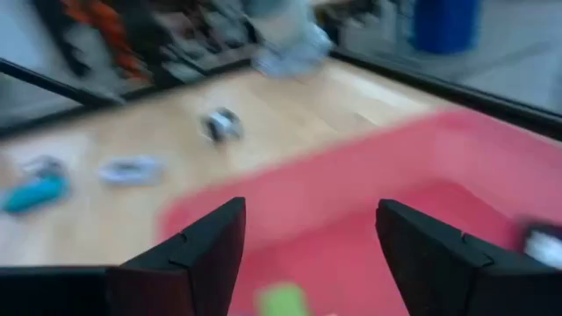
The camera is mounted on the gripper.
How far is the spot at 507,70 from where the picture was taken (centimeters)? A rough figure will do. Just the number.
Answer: 232
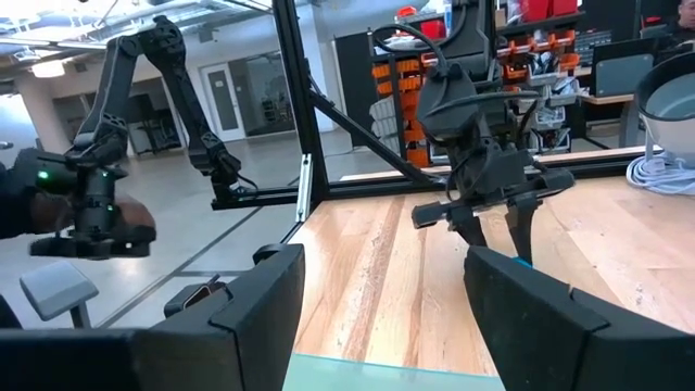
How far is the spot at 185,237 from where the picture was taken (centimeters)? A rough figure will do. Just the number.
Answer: 304
